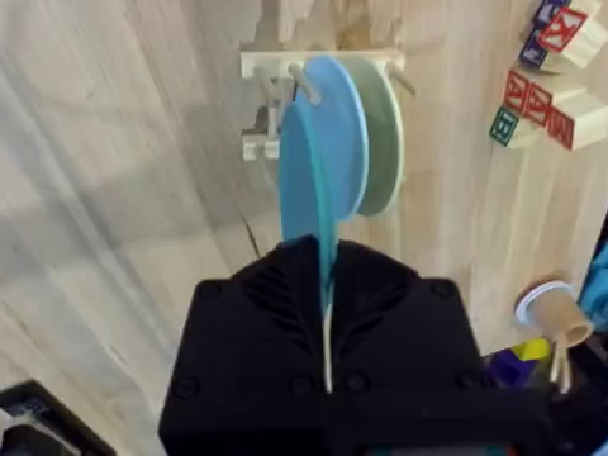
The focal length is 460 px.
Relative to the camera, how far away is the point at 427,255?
0.519 meters

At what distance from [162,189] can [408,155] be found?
0.726 feet

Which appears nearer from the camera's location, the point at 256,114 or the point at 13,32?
the point at 13,32

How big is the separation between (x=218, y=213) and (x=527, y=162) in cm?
31.6

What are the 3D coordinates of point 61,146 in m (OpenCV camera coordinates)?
(-0.180, -0.061, 0.351)

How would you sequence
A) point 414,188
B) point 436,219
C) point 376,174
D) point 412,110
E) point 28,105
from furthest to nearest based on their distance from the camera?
point 436,219 > point 414,188 > point 412,110 > point 28,105 > point 376,174

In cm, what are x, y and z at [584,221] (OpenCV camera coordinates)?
(33.9, -0.8, 54.7)

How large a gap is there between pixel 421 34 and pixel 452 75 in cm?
5.0

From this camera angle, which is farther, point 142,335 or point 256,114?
point 142,335

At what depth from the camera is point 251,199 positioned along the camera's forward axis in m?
0.418

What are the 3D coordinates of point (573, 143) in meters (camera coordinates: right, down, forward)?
(0.206, -0.064, 0.345)

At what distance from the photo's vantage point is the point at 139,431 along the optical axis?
0.594 meters

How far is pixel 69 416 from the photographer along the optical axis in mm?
537

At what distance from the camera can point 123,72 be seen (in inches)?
12.94

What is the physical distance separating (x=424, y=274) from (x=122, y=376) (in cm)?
36.1

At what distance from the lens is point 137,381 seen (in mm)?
534

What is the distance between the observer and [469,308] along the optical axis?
601mm

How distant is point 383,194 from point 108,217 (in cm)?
23.9

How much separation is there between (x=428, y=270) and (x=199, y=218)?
0.273 metres

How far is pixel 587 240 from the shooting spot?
0.571 m

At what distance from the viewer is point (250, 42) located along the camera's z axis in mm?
335

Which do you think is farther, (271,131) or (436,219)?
(436,219)

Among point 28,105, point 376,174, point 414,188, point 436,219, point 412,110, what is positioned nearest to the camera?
point 376,174
